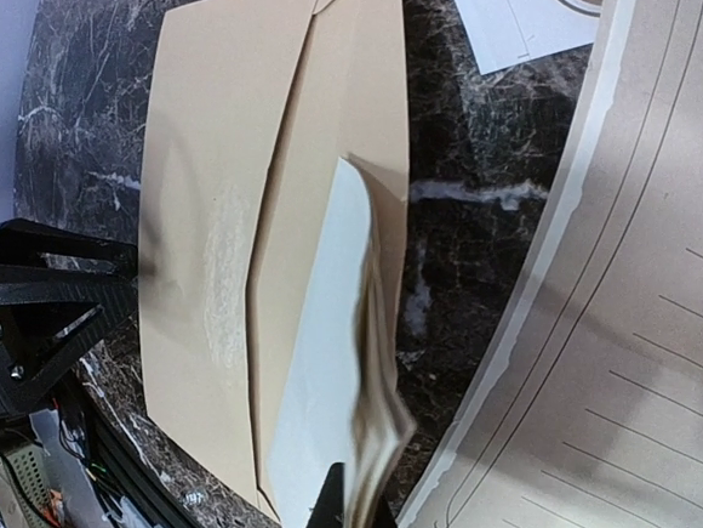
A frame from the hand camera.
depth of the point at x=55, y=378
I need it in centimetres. 14.2 centimetres.
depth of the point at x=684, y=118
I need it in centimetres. 6.9 centimetres.
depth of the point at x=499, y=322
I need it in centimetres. 10.1 centimetres.
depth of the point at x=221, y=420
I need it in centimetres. 17.0 centimetres.
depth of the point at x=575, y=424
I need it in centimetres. 9.2 centimetres.
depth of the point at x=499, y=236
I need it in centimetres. 9.9 centimetres.
